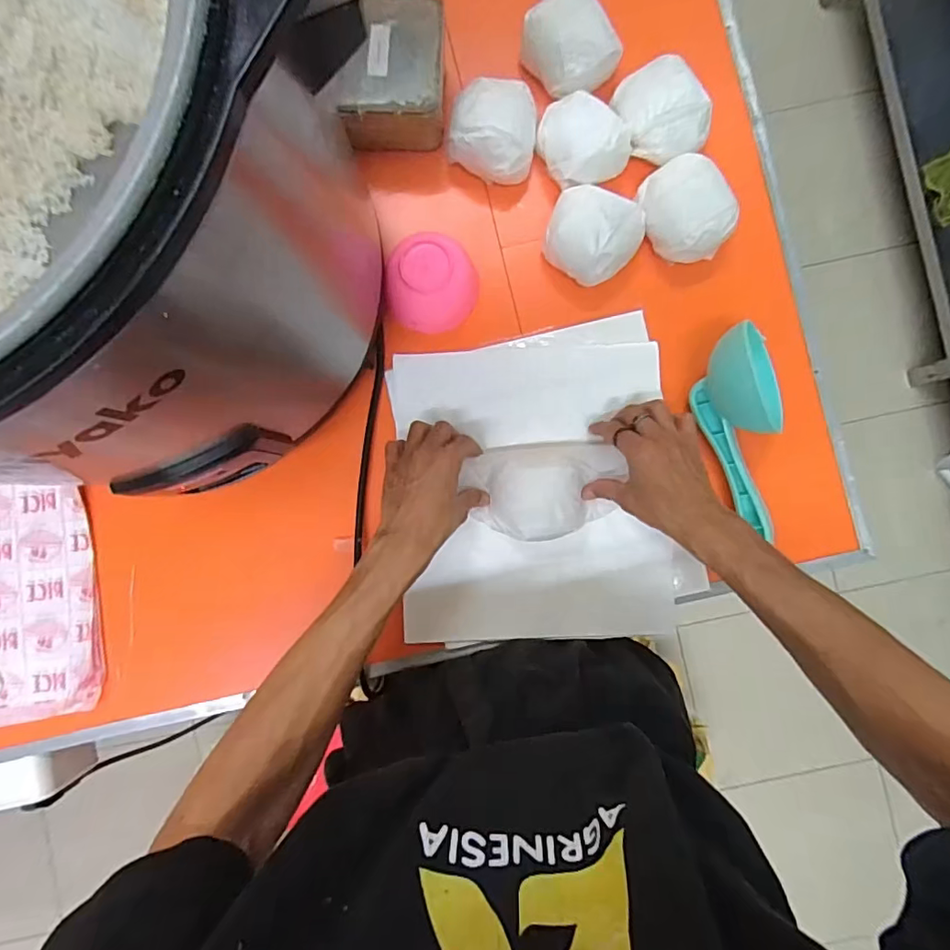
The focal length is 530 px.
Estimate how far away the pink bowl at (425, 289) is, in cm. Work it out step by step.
Endpoints: (429, 232), (429, 334)
True size ≈ 9.4 cm
Apparent size = 334 - 232 = 102 px
Depth = focal length · true size / apparent size = 530 · 9.4 / 102 = 48.8 cm
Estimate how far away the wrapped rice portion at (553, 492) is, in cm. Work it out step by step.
Endpoints: (460, 484), (626, 467)
True size ≈ 15.1 cm
Apparent size = √((626 - 460)² + (484 - 467)²) = 167 px
Depth = focal length · true size / apparent size = 530 · 15.1 / 167 = 47.9 cm
